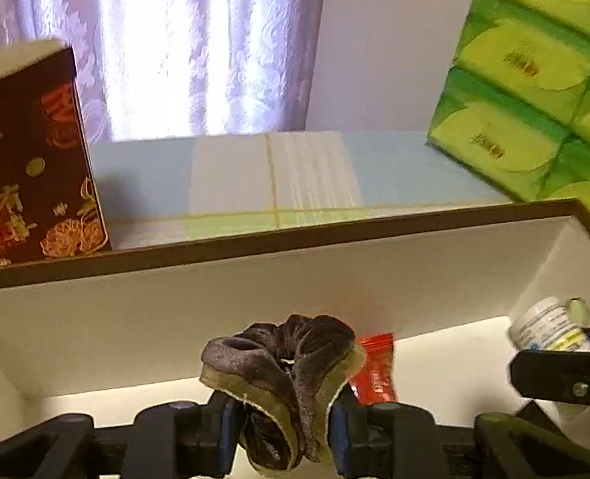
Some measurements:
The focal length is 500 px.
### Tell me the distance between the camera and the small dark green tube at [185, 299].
The camera can't see the small dark green tube from here.

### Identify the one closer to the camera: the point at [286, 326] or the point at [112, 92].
The point at [286, 326] is nearer.

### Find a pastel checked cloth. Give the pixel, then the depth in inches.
[224, 170], 17.1 inches

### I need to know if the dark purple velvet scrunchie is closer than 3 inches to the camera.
No

